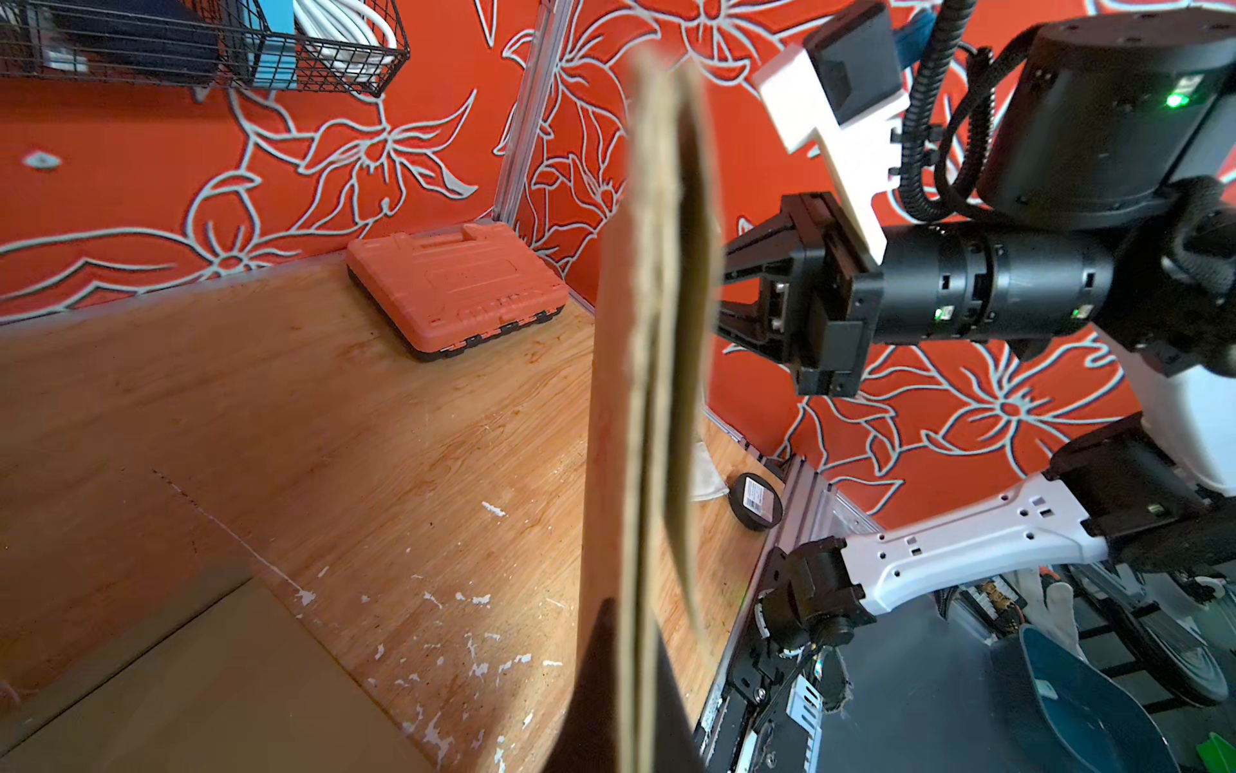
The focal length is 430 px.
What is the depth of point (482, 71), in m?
0.668
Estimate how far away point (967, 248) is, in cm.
22.0
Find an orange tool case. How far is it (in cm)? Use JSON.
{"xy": [461, 285], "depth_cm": 61.7}
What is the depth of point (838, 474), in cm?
76.6
